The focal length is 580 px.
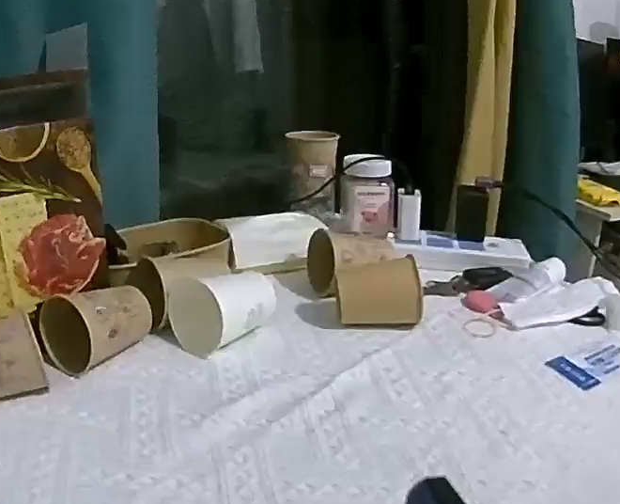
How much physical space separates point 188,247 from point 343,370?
0.282m

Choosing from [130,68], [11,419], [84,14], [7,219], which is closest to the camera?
[11,419]

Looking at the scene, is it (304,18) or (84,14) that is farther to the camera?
(304,18)

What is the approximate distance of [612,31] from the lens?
1.874m

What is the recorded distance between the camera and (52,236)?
1.579 ft

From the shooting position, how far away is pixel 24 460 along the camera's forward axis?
0.355m

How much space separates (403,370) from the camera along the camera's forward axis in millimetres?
502

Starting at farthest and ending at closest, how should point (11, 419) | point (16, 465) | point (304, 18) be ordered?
1. point (304, 18)
2. point (11, 419)
3. point (16, 465)

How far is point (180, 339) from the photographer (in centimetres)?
52.2

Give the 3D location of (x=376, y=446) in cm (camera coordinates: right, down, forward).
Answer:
(5.2, 13.9, 40.3)

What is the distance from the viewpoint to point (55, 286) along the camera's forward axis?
1.620 ft

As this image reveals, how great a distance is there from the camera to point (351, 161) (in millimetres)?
793

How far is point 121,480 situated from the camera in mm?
348

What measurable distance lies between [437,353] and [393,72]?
0.857 meters

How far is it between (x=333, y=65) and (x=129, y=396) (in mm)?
1069

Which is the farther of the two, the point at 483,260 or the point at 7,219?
the point at 483,260

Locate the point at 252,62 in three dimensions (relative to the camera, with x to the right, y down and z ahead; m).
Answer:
(-0.136, -0.502, 1.468)

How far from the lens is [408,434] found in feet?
1.366

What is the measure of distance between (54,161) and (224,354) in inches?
9.14

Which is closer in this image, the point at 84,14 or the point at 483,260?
the point at 84,14

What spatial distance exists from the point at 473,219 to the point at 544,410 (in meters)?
0.339

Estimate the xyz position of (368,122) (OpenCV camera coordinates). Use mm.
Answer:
(142, -298, 1315)

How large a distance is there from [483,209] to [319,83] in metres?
0.743
